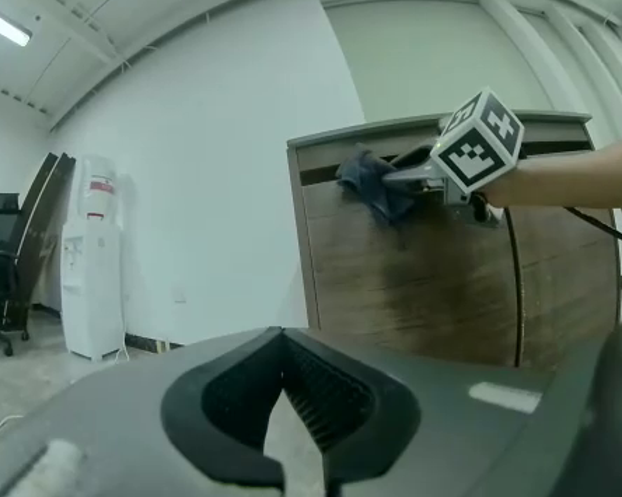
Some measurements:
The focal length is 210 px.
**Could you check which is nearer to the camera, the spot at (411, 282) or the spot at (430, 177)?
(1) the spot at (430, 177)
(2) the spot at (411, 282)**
1

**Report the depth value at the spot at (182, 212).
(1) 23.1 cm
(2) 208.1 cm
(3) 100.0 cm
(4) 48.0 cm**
3

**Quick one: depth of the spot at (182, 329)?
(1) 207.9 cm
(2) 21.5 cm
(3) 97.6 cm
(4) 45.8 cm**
3

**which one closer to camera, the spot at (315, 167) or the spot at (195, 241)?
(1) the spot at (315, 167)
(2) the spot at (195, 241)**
1

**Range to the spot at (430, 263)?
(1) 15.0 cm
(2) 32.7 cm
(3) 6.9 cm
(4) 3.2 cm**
2

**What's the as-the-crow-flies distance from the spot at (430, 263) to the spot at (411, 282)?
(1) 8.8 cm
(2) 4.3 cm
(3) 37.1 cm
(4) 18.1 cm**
2

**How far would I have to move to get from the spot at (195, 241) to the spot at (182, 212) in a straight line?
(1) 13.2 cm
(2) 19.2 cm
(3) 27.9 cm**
2

